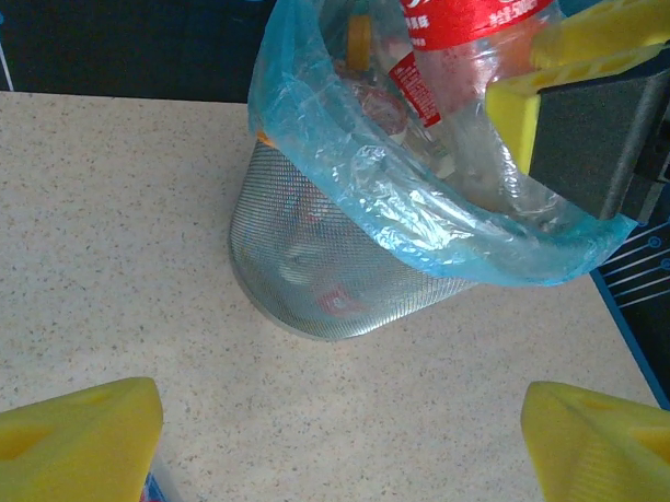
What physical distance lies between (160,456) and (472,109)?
0.348 meters

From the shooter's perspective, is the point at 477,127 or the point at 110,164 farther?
the point at 110,164

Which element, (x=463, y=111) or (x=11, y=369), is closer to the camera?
(x=463, y=111)

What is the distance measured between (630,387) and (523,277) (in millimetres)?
548

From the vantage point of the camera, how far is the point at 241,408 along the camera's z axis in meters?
0.389

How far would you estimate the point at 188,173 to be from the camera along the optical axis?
1.539 ft

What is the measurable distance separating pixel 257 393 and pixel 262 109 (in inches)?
11.05

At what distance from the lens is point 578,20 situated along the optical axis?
0.189m

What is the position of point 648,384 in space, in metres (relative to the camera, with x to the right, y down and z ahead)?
(0.474, 0.202, 0.641)

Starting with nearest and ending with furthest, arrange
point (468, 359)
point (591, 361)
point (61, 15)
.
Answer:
point (61, 15)
point (468, 359)
point (591, 361)

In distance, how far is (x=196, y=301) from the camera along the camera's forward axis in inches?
16.28

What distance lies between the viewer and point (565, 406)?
76 mm

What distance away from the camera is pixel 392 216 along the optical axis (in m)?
0.203

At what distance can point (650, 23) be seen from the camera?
0.566 feet

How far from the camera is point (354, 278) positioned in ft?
1.000

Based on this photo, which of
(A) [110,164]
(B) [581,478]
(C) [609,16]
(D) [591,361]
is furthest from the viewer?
(D) [591,361]

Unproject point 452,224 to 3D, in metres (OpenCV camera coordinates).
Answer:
(0.055, -0.012, 0.198)

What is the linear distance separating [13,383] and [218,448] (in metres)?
0.169

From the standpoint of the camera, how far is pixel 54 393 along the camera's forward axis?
33.6 centimetres

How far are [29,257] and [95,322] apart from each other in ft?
0.268

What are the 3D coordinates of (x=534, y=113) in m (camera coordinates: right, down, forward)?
(0.072, -0.050, 0.153)

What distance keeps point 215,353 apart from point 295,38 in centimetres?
29.3

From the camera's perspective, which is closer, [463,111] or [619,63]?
[619,63]
